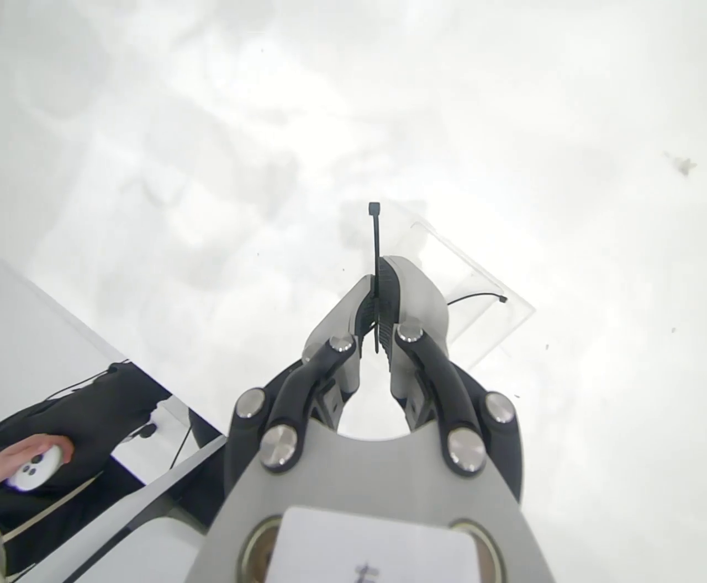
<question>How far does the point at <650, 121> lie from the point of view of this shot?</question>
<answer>14.9 cm.</answer>
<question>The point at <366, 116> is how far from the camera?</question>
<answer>17.7 cm.</answer>
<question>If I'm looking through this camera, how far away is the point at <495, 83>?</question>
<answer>16.0 cm.</answer>
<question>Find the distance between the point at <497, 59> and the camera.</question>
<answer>15.7 cm.</answer>
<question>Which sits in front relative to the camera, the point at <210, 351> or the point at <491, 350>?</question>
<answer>The point at <491, 350>.</answer>
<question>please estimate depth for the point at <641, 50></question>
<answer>14.4 cm.</answer>
